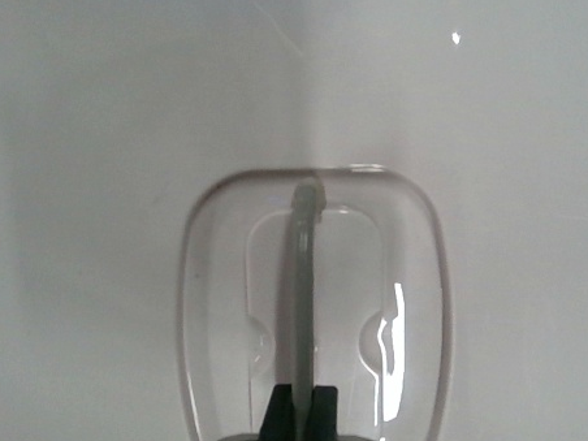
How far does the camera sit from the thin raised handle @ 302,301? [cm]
roughly 16.7 centimetres
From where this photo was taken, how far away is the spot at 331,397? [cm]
roughly 15.0 centimetres
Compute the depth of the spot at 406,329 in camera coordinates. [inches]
roughly 6.9 inches
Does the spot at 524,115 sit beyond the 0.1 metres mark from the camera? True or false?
true
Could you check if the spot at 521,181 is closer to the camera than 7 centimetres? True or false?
false
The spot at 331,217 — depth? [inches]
roughly 6.8 inches
